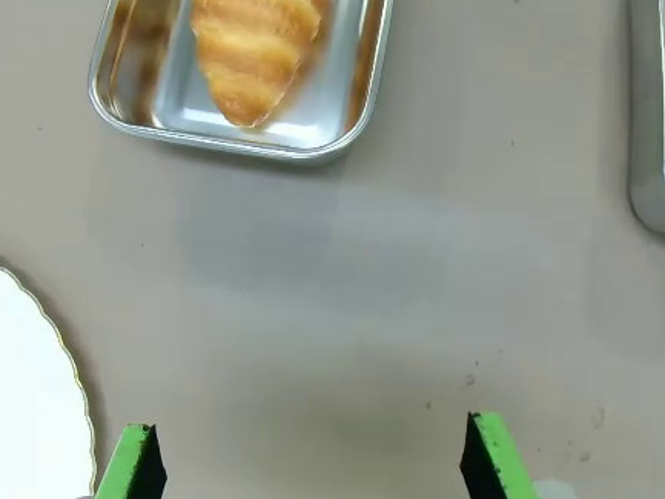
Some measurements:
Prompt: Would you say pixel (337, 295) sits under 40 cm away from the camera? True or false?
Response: true

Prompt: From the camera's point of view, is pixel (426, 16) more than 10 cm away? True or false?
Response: true

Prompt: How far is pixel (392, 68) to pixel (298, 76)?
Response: 4.9 cm

